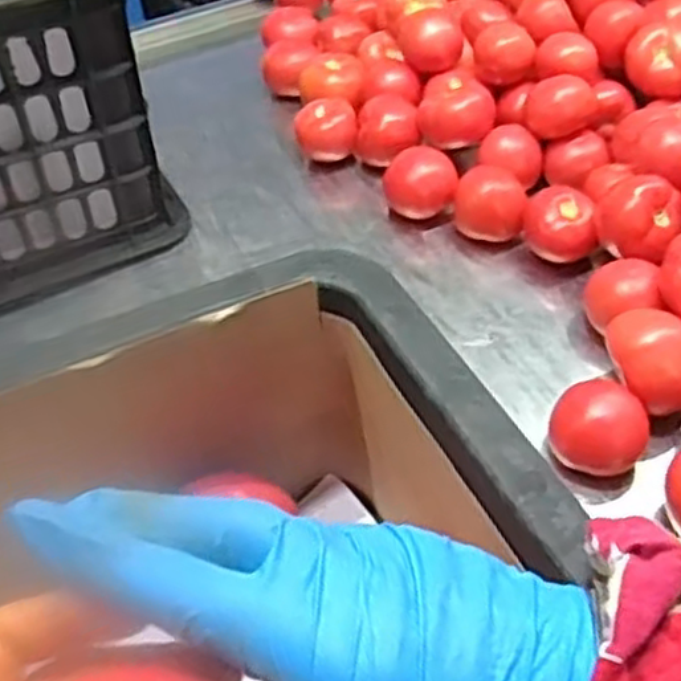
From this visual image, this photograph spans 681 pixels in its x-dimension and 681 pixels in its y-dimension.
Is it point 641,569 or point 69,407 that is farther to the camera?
point 69,407

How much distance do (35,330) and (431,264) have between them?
0.34 metres

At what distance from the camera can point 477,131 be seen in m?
0.82

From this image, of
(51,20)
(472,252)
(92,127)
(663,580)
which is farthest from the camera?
(472,252)

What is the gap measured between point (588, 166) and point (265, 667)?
64.1 cm

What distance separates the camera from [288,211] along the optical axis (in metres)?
0.85

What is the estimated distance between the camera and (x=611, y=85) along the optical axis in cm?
85.1

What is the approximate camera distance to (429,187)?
31.19 inches

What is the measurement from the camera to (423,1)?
907 mm

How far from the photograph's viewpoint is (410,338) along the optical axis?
391 millimetres

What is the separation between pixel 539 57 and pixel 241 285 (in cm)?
53.6

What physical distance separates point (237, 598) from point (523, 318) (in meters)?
0.52

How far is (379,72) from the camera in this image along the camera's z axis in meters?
0.89

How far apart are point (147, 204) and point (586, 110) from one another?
0.40m

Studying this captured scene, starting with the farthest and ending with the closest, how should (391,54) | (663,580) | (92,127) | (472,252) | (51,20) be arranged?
(391,54) > (472,252) > (92,127) > (51,20) > (663,580)

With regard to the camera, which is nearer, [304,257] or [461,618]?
[461,618]

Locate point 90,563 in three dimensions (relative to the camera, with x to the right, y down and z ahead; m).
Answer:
(-0.067, 0.060, 0.263)

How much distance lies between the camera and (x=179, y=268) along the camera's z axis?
0.82 meters

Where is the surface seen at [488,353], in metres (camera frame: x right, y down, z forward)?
(0.119, 0.010, 0.716)

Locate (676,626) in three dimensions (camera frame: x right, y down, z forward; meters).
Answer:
(0.093, 0.078, 0.248)

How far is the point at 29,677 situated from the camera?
11.01 inches

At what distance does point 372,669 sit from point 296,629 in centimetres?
2.3

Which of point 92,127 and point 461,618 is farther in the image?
point 92,127
